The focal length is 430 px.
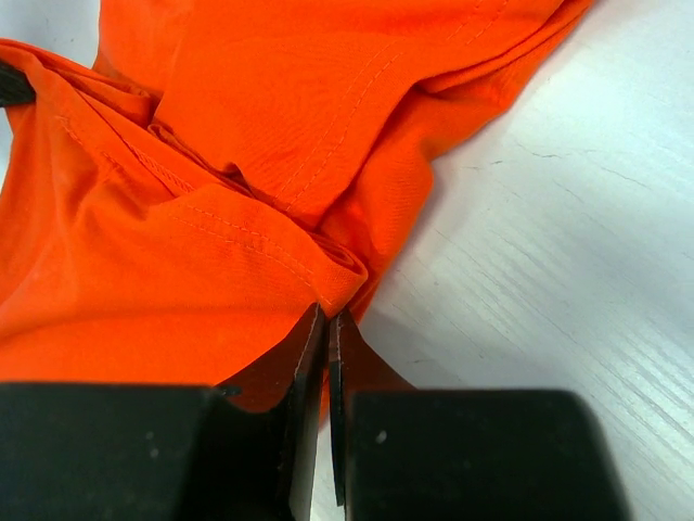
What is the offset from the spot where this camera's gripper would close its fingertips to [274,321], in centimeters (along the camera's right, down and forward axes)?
(-1.9, 0.3, 0.1)

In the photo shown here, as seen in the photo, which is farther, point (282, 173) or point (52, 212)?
point (52, 212)

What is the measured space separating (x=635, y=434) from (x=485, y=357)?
0.139ft

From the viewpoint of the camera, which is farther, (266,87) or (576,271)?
(266,87)

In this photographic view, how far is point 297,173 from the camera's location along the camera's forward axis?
0.466 ft

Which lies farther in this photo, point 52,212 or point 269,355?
point 52,212

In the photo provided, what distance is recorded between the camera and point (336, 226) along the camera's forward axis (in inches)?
5.79

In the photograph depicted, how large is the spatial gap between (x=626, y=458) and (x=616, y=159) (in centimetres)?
8.1

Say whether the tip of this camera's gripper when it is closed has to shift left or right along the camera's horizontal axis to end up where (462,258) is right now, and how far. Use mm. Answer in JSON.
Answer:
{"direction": "right", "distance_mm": 43}

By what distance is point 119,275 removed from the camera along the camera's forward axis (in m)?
0.163

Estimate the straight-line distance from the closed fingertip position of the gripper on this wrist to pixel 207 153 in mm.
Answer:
77

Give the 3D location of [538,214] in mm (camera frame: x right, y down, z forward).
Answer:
(57, -16, 126)

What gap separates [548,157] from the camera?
127mm

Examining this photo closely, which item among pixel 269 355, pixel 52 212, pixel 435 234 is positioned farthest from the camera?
pixel 52 212

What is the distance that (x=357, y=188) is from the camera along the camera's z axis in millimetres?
140

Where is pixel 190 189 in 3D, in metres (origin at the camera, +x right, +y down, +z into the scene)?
(-0.060, -0.030, 0.162)

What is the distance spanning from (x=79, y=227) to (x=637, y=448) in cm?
20.3

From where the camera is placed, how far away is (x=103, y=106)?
0.611ft

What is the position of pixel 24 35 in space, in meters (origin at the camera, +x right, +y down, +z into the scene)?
(-0.218, -0.156, 0.284)

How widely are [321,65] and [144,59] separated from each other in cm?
11.2

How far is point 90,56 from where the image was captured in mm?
245

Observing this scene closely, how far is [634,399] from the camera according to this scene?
0.111 meters

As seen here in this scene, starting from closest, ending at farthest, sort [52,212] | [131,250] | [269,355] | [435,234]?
1. [269,355]
2. [435,234]
3. [131,250]
4. [52,212]

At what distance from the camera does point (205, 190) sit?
0.496 ft

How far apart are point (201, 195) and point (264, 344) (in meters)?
0.057

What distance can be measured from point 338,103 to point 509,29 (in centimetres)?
5.5

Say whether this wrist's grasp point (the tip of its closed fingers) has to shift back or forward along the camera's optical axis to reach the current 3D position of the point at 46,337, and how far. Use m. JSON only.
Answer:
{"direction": "forward", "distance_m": 0.031}
